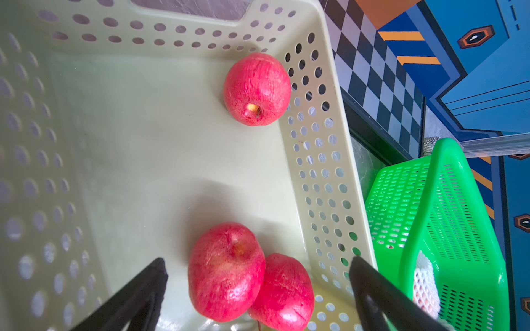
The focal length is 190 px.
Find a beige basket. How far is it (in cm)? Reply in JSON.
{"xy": [131, 163], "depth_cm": 14.8}
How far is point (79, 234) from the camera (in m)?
0.117
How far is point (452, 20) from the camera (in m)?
0.328
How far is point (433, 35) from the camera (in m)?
0.359
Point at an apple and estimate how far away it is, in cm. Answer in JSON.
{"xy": [256, 92], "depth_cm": 15.2}
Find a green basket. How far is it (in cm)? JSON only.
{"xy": [426, 209], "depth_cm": 19.6}
